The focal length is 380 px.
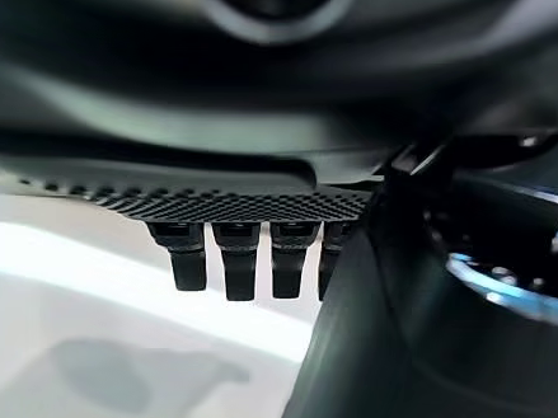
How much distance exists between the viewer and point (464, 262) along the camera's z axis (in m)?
0.061

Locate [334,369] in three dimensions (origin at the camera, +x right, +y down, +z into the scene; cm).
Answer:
(1.1, 3.3, 7.5)

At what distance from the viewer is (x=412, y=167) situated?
6.9 centimetres

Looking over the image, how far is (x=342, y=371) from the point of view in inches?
2.88

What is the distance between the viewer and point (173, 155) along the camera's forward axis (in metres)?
0.064

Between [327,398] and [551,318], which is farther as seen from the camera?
[327,398]

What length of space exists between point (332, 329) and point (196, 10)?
0.198ft

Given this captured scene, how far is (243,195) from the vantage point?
0.080 metres

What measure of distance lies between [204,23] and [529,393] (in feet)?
0.236

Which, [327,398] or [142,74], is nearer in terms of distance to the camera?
[142,74]

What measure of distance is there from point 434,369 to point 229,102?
53 mm

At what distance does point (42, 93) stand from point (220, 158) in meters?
0.026

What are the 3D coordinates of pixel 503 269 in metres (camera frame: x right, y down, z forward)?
(0.036, 0.010, 0.062)

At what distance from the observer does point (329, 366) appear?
77mm

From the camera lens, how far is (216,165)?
6.7 cm

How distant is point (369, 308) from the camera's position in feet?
0.225

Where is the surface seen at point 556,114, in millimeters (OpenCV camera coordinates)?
(41, -14, 61)

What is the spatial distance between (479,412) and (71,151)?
79 millimetres

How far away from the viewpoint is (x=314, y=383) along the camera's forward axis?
8.1 centimetres

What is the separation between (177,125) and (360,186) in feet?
0.131
